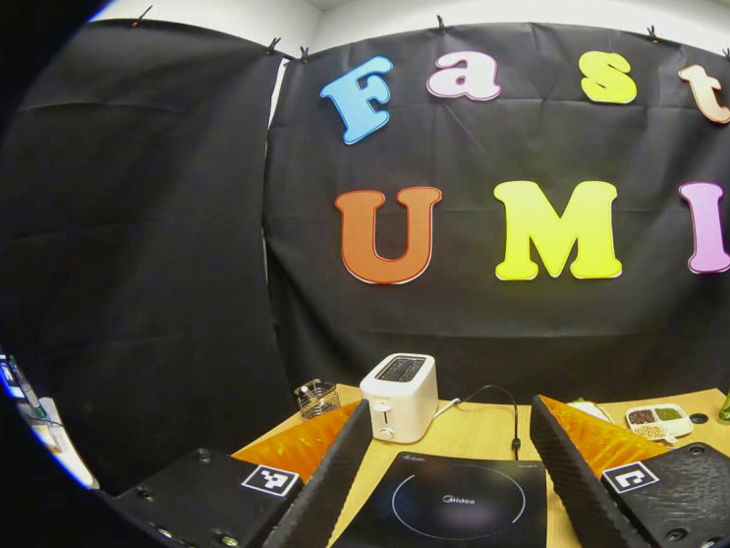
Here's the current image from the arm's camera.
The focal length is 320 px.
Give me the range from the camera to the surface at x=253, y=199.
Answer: about 37.7 in
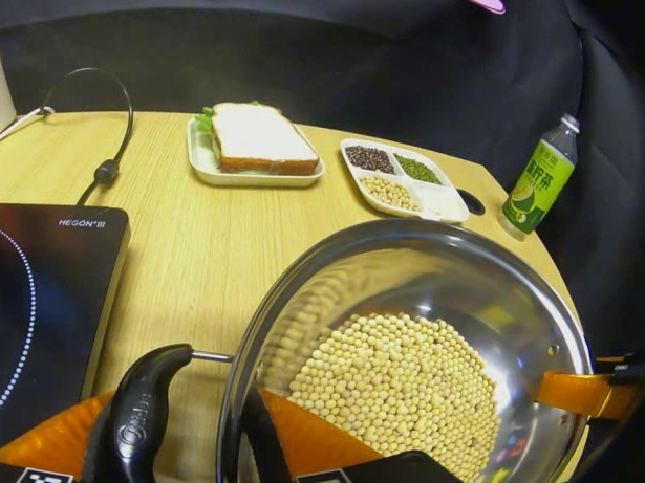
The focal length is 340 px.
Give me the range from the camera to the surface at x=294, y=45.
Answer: about 19.1 in
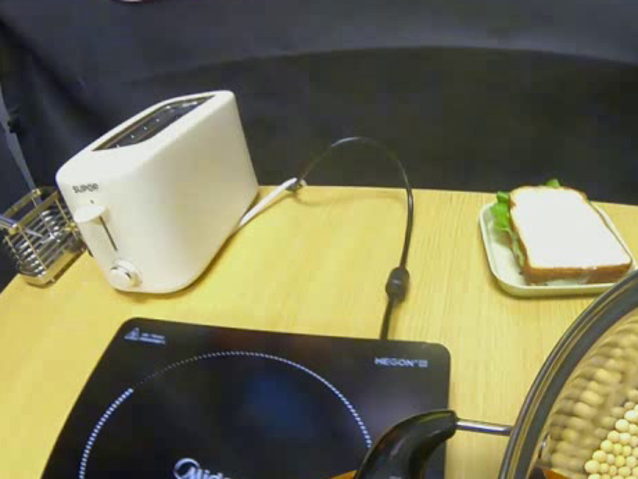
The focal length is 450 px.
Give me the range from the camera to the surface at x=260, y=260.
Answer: about 19.2 in
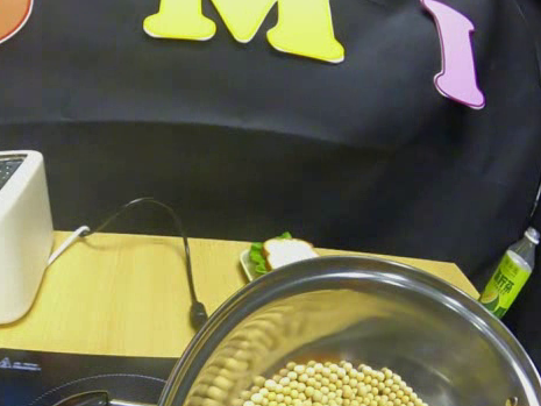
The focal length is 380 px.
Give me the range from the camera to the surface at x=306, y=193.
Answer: about 29.4 in
